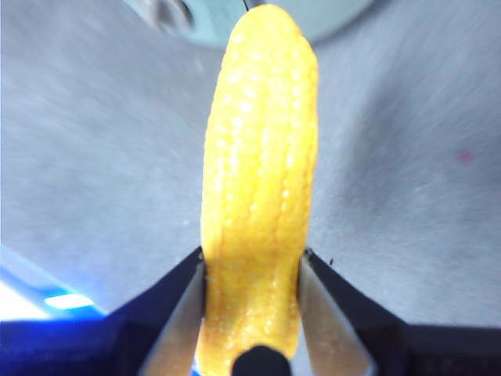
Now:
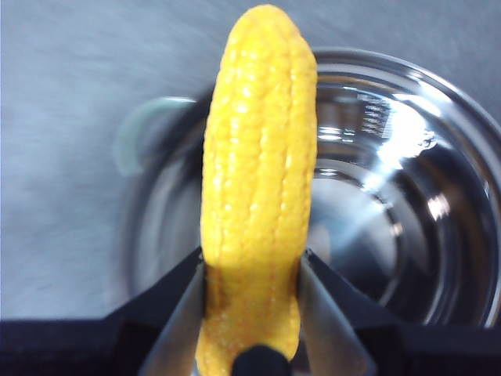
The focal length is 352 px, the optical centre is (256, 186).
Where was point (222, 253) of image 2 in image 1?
moved
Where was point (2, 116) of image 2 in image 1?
out of view
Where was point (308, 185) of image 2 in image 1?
moved
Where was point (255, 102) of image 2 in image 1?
moved
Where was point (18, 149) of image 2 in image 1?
out of view
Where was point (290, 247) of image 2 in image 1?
moved
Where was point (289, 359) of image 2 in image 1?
on the gripper
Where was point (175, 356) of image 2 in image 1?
on the gripper
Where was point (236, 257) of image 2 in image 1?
moved
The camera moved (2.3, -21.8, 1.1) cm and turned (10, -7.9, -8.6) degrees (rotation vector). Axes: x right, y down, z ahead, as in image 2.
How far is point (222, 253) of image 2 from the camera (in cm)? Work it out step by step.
Match in image 1: it moved, so can't triangulate
Depth by eye ≈ 11.0 cm
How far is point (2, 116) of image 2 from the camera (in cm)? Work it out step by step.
Match in image 1: out of view, so can't triangulate
Depth by eye ≈ 45.6 cm
